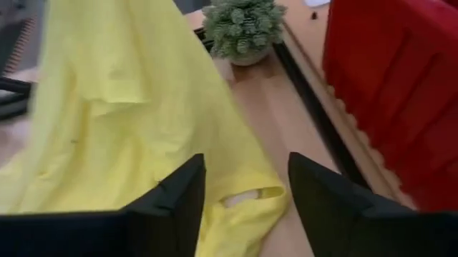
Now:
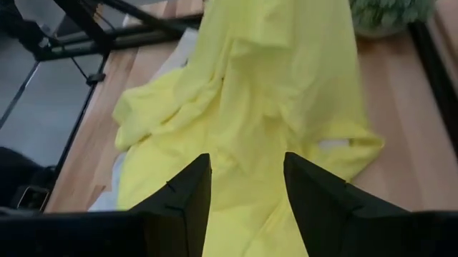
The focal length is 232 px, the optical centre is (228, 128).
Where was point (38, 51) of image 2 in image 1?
out of view
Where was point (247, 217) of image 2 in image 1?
out of view
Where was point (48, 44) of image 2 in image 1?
out of view
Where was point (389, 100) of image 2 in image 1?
[270, 120]
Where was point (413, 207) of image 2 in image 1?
hidden
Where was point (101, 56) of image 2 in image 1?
out of view
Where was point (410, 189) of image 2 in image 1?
hidden
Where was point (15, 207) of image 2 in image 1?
out of view
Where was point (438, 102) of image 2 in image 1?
[310, 113]
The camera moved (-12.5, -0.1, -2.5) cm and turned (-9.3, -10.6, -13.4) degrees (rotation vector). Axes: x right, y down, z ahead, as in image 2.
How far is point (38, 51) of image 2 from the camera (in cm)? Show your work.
In image 1: out of view, so can't triangulate
Depth by eye ≈ 69.8 cm
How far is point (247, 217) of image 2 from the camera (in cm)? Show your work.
In image 1: out of view, so can't triangulate
Depth by eye ≈ 34.9 cm
